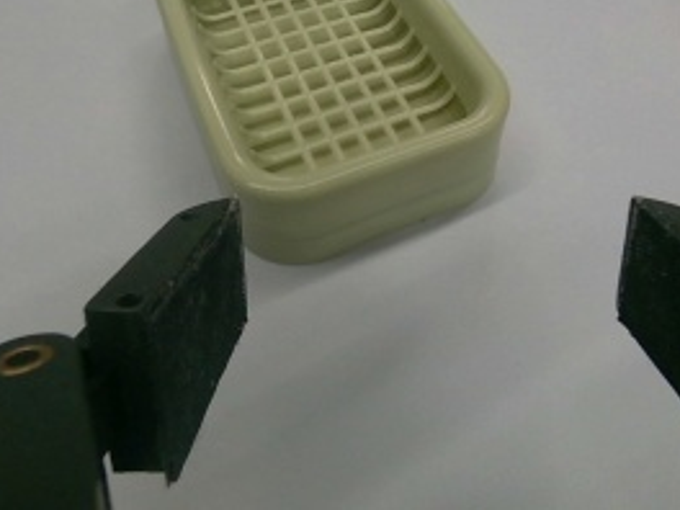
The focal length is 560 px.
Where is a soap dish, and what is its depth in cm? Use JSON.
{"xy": [349, 94], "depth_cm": 18.1}
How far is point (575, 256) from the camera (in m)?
0.17
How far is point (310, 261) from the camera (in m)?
0.16
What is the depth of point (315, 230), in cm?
15.1
